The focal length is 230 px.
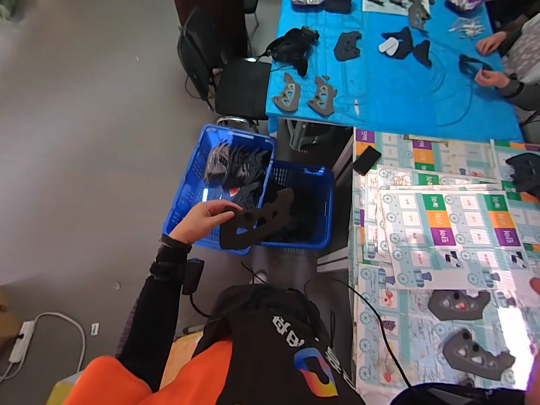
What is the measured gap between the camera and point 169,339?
46.0 cm

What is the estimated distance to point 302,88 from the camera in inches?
44.61

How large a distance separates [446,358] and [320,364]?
30.06 inches

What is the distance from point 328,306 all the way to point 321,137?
50.49 inches

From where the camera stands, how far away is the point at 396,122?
1.081 m

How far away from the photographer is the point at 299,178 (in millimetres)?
1548

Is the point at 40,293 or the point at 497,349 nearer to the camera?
the point at 497,349

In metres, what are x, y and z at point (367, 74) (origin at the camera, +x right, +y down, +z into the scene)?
(0.505, -0.661, 1.175)

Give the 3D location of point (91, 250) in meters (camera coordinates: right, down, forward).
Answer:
(-1.258, 0.335, 1.598)

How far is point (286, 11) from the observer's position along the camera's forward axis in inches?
52.22

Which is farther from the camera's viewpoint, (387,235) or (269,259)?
(269,259)

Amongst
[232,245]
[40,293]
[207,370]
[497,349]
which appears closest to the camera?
[207,370]

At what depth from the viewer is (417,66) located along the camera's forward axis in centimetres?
123.2

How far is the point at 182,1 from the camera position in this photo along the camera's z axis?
4.762 feet

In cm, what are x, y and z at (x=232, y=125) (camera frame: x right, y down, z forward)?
(-32.8, -66.4, 195.9)

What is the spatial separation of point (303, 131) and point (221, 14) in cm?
90.6

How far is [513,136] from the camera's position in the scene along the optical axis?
1.085m

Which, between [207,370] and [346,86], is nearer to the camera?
[207,370]

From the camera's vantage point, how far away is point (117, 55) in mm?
2044

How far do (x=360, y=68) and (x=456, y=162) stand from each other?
0.661 meters

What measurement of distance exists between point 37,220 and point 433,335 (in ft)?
7.700

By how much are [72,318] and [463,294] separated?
215.6 cm

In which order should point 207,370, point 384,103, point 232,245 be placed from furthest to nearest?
point 384,103, point 232,245, point 207,370
